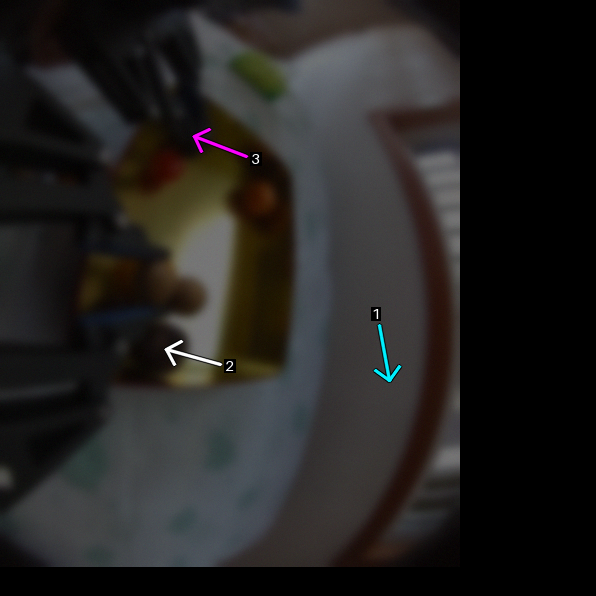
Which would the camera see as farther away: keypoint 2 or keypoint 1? keypoint 1
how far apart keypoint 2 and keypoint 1 0.473 meters
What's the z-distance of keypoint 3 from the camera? 0.133 meters
